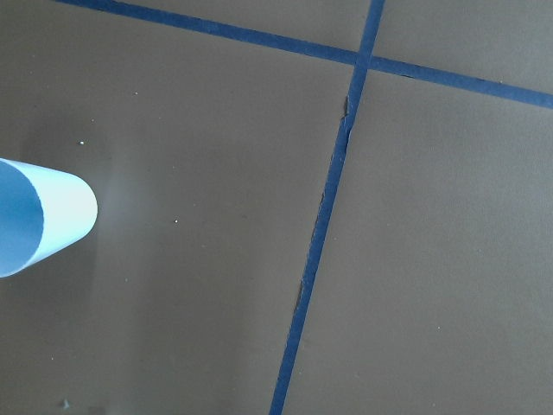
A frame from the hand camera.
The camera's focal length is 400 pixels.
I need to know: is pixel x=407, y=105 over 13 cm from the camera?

Yes

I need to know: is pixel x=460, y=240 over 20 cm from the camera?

Yes

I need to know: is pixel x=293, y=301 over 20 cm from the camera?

Yes

